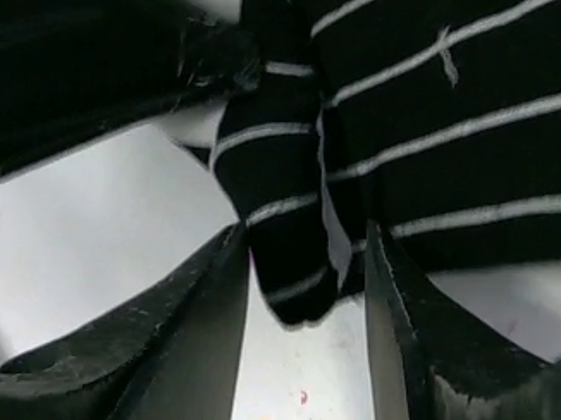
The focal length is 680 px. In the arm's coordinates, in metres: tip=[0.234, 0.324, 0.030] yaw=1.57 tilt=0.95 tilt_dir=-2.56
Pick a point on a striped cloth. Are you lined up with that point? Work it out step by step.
Striped cloth: pixel (450, 35)
Spot straight below the gripper: (304, 243)
Error right in the picture ≈ 0.028 m
Error up in the picture ≈ 0.045 m
Picture right, in the arm's axes = (cos(yaw), sin(yaw)) = (cos(1.57), sin(1.57)) = (0.001, 1.000)
Picture up, in the arm's axes = (-sin(yaw), cos(yaw)) = (-1.000, 0.001)
Move = error right × picture right + error up × picture up = 0.028 × (0.001, 1.000) + 0.045 × (-1.000, 0.001) = (-0.045, 0.028) m
Goal = tip + move = (0.234, 0.324) + (-0.045, 0.028) = (0.189, 0.352) m
Distance to move = √((-0.045)² + 0.028²) = 0.053 m
Lined up (within 0.02 m)? 0.053 ≥ 0.02, so no
